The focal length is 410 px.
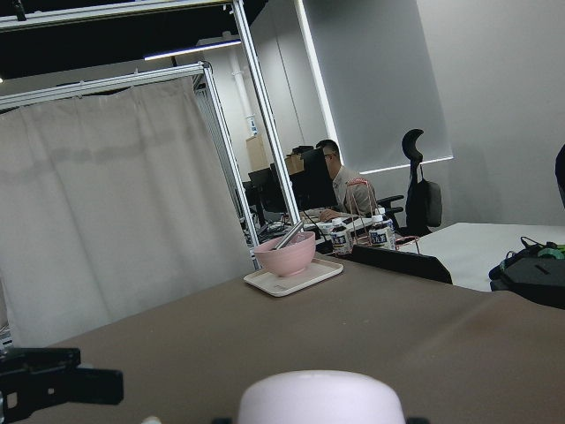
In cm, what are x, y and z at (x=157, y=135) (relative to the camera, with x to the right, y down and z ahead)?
(-58.5, -34.9, 189.7)

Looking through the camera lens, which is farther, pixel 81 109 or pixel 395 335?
pixel 81 109

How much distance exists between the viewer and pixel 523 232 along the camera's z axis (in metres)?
1.360

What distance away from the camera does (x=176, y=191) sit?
6.276 feet

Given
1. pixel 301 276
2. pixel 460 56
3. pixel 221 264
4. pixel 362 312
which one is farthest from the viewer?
pixel 460 56

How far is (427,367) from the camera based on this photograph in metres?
0.564

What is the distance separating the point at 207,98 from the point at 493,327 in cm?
176.8

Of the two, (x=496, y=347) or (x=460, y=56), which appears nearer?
(x=496, y=347)

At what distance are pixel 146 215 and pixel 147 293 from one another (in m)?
0.356

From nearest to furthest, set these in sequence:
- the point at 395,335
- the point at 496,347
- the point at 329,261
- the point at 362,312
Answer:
the point at 496,347
the point at 395,335
the point at 362,312
the point at 329,261

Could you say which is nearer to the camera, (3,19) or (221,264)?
(3,19)

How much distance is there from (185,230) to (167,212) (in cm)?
11.8

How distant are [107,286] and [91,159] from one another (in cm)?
56.2

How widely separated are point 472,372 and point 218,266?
1.542m

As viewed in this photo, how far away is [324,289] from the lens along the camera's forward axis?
3.334 ft

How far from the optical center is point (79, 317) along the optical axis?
174.2cm

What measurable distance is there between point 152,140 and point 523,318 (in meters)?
1.669

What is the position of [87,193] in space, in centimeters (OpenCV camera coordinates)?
(-85.2, -7.4, 177.7)

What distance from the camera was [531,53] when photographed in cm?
242.1

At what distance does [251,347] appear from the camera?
0.795 m

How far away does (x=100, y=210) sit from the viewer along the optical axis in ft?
5.881

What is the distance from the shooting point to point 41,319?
5.545 feet

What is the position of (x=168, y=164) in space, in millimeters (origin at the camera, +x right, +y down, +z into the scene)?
(-539, -215, 1907)
